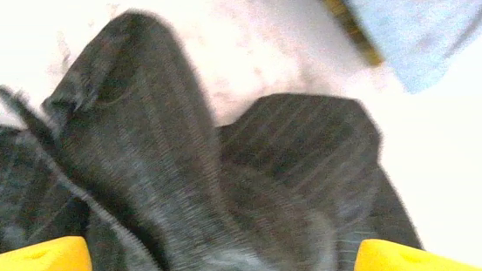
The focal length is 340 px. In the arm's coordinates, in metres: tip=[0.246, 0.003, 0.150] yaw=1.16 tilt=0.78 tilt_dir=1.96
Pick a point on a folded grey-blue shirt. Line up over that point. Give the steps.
Folded grey-blue shirt: pixel (412, 4)
Going straight down, the gripper lands at: (94, 199)
Error right in the image: about 0.205 m
Error up in the image: about 0.142 m
Image right, in the arm's axes = (cos(yaw), sin(yaw)) = (cos(1.16), sin(1.16)) = (0.399, 0.917)
Image up, in the arm's axes = (-sin(yaw), cos(yaw)) = (-0.917, 0.399)
Move = error right * image right + error up * image up = 0.205 * (0.399, 0.917) + 0.142 * (-0.917, 0.399) = (-0.048, 0.245) m
Target = tip + move = (0.246, 0.003) + (-0.048, 0.245) = (0.198, 0.248) m
Length of the move = sqrt((-0.048)^2 + 0.245^2) = 0.250 m
Lined up to begin with (within 0.02 m)? 0.250 >= 0.02, so no
